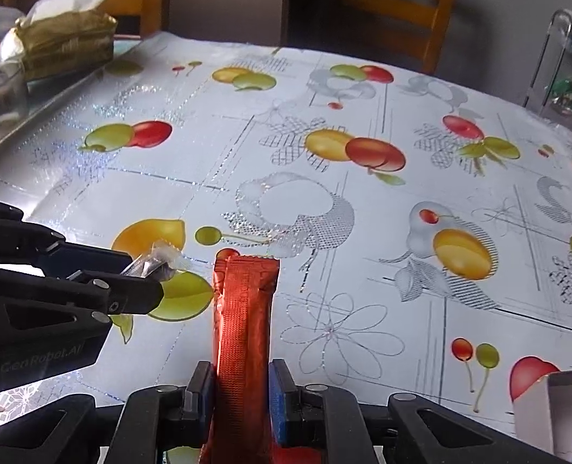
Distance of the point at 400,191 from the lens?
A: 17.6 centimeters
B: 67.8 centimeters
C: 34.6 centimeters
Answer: C
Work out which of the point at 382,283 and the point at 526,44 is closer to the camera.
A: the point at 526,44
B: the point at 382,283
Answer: B
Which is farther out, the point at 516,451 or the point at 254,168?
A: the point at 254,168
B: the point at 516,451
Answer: A
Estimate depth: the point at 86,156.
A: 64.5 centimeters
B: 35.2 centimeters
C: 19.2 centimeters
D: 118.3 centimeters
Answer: B
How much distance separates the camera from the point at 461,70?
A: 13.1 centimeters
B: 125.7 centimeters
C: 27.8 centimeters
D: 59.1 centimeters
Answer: B
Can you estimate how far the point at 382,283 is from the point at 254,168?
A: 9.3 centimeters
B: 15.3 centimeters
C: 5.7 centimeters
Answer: B
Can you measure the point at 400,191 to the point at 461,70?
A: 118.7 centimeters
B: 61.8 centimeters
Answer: A
